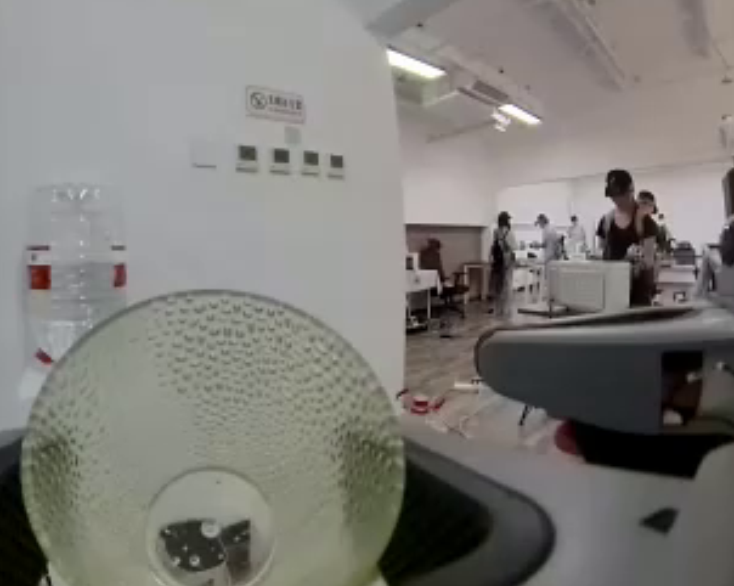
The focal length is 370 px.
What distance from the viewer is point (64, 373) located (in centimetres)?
6.7

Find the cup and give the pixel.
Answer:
(215, 463)

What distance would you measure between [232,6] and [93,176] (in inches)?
34.70

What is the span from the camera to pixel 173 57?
0.953m

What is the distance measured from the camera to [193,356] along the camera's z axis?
88 mm

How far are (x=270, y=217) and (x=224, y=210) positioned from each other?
189 millimetres

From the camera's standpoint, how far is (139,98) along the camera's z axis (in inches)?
34.98

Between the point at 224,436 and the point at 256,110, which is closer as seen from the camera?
the point at 224,436

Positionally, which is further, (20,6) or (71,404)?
(20,6)

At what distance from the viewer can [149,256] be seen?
978 millimetres

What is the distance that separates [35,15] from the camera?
593 mm

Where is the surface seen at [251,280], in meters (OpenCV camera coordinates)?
(-0.397, -0.038, 1.257)

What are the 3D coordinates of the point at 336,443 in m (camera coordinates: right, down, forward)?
(-0.006, 0.040, 0.099)

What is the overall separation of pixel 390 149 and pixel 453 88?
342.2 centimetres

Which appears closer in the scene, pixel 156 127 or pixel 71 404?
pixel 71 404

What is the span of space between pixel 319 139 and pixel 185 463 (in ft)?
4.944

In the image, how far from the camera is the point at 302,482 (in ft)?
0.315

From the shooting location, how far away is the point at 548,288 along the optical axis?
5962 millimetres
